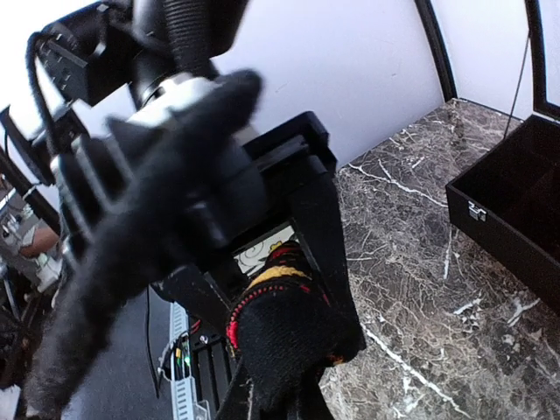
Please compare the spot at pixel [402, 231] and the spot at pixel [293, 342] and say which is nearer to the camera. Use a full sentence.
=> Of the spot at pixel [402, 231] and the spot at pixel [293, 342], the shallower in depth is the spot at pixel [293, 342].
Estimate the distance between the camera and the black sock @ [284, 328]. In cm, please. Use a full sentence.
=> Along the camera's viewing axis, the black sock @ [284, 328] is 7.5 cm out.
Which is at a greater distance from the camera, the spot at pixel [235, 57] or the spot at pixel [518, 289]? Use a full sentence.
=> Of the spot at pixel [235, 57] and the spot at pixel [518, 289], the more remote from the camera is the spot at pixel [235, 57].
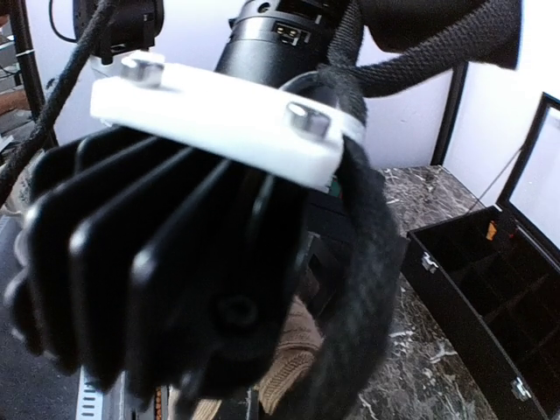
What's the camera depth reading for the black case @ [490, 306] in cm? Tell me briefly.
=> The black case @ [490, 306] is at a depth of 34.7 cm.
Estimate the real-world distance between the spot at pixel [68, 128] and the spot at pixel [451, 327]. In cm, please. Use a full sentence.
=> The spot at pixel [68, 128] and the spot at pixel [451, 327] are 80.6 cm apart.
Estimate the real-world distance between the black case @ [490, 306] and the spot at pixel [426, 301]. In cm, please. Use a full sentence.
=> The black case @ [490, 306] and the spot at pixel [426, 301] sit about 10.4 cm from each other.
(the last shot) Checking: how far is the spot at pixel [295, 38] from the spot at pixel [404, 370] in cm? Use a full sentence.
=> The estimated distance from the spot at pixel [404, 370] to the spot at pixel [295, 38] is 12.0 cm.
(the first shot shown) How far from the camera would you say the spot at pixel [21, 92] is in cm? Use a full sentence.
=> Relative to the camera, the spot at pixel [21, 92] sits at a depth of 43.7 cm.
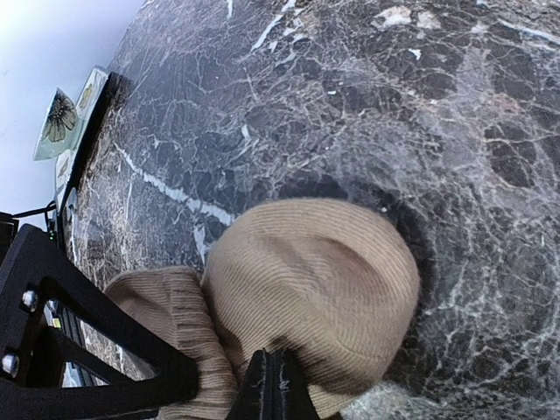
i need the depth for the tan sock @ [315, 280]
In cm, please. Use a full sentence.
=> Judging by eye, the tan sock @ [315, 280] is 8.4 cm from the camera.
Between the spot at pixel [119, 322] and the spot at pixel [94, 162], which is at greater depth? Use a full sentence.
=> Of the pair the spot at pixel [119, 322] and the spot at pixel [94, 162], the one farther out is the spot at pixel [94, 162].
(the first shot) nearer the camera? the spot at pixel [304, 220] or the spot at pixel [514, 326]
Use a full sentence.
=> Of the spot at pixel [304, 220] and the spot at pixel [514, 326], the one in front from the camera's view is the spot at pixel [304, 220].
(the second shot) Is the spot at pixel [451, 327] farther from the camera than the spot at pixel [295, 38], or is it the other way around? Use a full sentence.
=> Between the spot at pixel [451, 327] and the spot at pixel [295, 38], the one lying at greater depth is the spot at pixel [451, 327].
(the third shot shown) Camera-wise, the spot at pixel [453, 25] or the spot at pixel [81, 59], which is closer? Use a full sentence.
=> Of the spot at pixel [453, 25] and the spot at pixel [81, 59], the one in front from the camera's view is the spot at pixel [453, 25].
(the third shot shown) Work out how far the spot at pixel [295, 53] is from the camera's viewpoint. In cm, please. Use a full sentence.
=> The spot at pixel [295, 53] is at a depth of 12.4 cm.
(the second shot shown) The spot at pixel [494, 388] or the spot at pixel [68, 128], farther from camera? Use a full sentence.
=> Out of the spot at pixel [494, 388] and the spot at pixel [68, 128], the one further from the camera is the spot at pixel [68, 128].
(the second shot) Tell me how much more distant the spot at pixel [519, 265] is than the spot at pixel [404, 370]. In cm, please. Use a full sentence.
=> From the camera, the spot at pixel [519, 265] is more distant than the spot at pixel [404, 370] by 33.8 cm.
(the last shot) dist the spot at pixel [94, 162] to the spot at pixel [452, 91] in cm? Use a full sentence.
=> distance from the spot at pixel [94, 162] to the spot at pixel [452, 91] is roughly 35.6 cm
